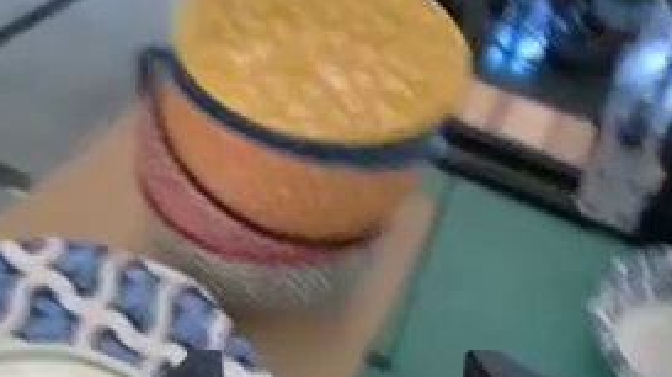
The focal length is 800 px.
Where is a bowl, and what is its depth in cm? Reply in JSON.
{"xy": [311, 70], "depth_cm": 36.9}
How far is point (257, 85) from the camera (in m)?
0.364
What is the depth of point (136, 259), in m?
0.318
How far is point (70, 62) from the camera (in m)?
2.239
